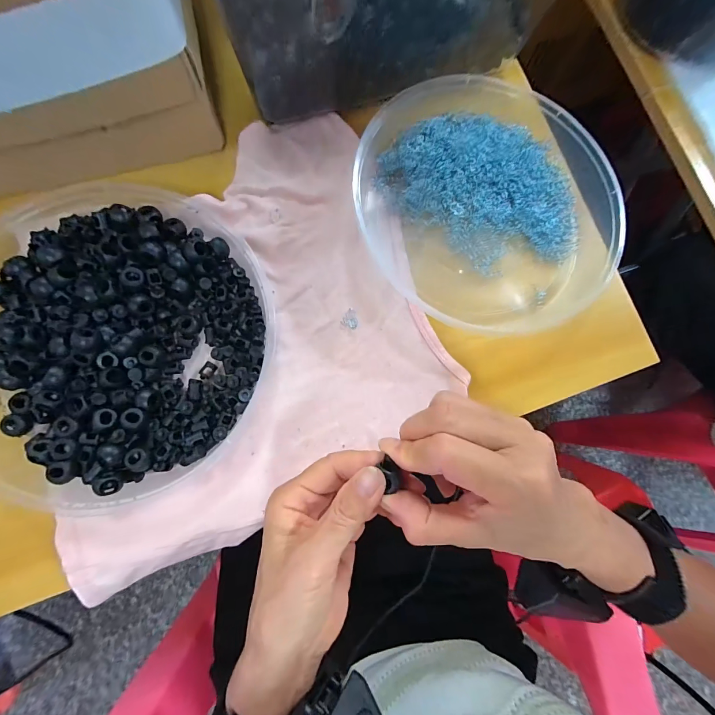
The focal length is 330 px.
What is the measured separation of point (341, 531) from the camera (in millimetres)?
176

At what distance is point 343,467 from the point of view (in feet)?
0.65

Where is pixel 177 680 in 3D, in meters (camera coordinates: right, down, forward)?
(-0.181, 0.325, 0.330)

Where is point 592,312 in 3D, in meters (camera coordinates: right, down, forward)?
(0.208, -0.040, 0.290)

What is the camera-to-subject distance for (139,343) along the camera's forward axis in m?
0.25

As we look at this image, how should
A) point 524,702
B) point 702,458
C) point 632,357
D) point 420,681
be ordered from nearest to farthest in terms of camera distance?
point 524,702 → point 420,681 → point 632,357 → point 702,458

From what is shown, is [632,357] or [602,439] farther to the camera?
[602,439]

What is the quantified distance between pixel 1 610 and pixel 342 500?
280 millimetres

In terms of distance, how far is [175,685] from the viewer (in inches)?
12.77

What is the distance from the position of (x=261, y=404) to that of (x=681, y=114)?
59.7 cm

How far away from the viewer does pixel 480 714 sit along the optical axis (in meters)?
0.23

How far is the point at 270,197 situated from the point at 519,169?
227mm

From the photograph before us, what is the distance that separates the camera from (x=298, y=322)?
0.28 m

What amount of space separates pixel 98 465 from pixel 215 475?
0.08 meters

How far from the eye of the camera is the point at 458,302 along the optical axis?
0.29 metres

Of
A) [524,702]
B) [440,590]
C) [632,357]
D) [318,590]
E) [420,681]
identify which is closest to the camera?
[318,590]

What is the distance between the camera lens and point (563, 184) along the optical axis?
1.015ft

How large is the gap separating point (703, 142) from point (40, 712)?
4.683ft

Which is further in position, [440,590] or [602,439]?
[602,439]

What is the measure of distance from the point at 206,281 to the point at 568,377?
32.2cm

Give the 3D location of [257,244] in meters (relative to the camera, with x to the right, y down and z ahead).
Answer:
(-0.087, -0.098, 0.284)

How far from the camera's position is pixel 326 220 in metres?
0.30
